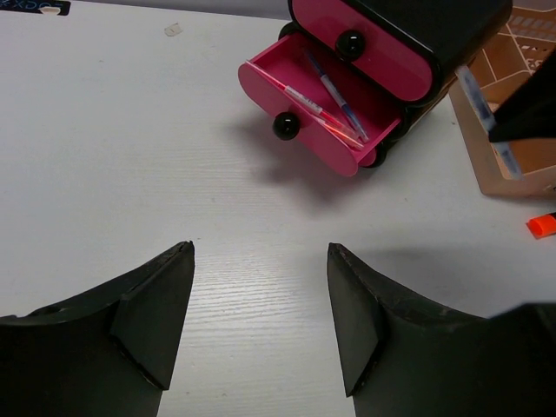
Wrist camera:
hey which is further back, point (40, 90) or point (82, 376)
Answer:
Point (40, 90) is the farther one.
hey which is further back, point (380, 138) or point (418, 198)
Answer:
Point (418, 198) is the farther one.
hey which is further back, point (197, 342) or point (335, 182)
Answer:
Point (335, 182) is the farther one.
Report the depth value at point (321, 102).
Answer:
41.1 cm.
